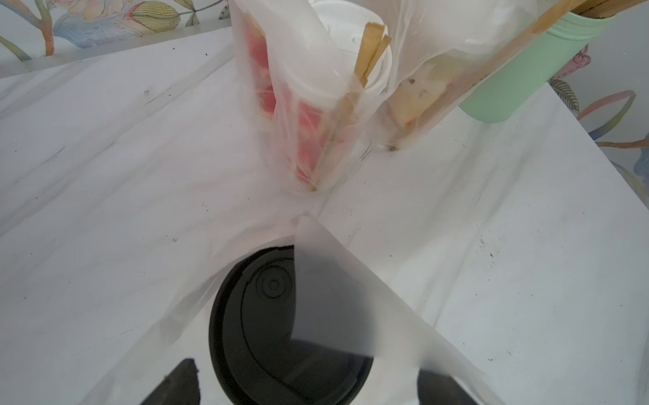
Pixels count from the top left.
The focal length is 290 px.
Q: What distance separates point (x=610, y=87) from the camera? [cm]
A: 48.5 cm or so.
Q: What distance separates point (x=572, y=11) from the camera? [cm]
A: 31.9 cm or so.
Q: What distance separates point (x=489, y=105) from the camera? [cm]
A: 41.9 cm or so.
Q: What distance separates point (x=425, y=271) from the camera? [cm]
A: 35.1 cm or so.
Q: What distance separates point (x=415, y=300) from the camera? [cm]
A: 33.6 cm or so.
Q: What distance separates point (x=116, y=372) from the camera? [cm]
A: 26.4 cm or so.
